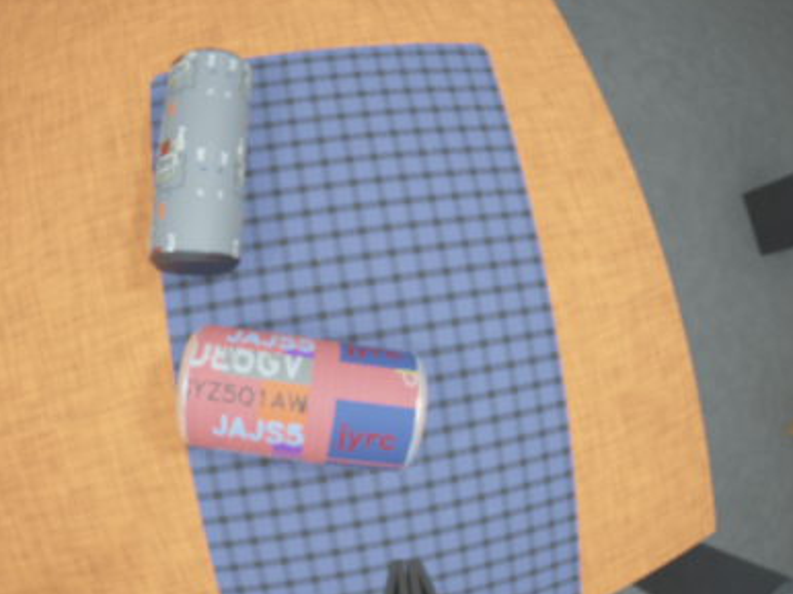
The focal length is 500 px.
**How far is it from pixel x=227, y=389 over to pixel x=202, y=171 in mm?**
117mm.

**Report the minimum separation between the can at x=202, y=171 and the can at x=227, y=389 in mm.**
32mm.

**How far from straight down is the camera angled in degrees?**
13°.

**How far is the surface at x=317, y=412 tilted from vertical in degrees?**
84°.

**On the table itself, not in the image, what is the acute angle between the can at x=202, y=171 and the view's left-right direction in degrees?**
89°.

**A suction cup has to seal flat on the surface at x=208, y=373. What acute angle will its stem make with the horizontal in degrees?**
76°.

